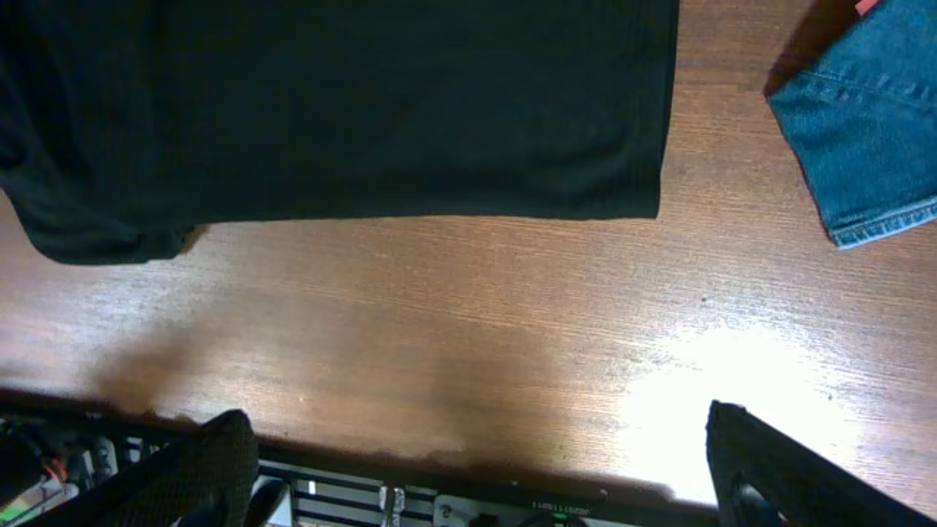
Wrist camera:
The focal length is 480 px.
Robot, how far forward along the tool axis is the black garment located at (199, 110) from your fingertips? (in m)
~0.299 meters
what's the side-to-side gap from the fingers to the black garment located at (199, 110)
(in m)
left: 0.202 meters
